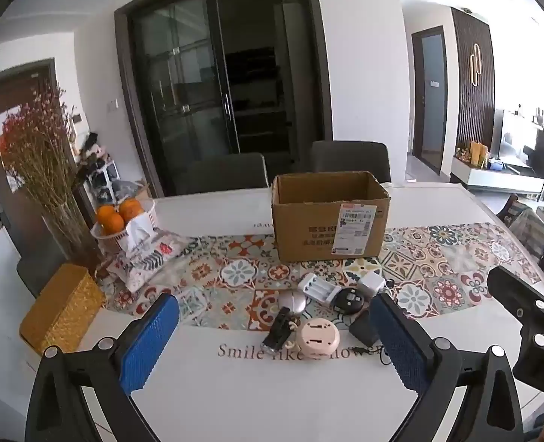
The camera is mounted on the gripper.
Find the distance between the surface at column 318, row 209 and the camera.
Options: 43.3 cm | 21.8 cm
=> 43.3 cm
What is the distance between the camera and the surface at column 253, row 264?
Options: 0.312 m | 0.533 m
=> 0.533 m
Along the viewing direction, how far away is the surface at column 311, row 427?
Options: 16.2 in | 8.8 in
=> 8.8 in
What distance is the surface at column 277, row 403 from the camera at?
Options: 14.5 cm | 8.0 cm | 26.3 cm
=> 26.3 cm
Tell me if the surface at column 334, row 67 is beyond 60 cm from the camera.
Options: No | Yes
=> Yes
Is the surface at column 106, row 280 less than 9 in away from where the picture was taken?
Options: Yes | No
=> No
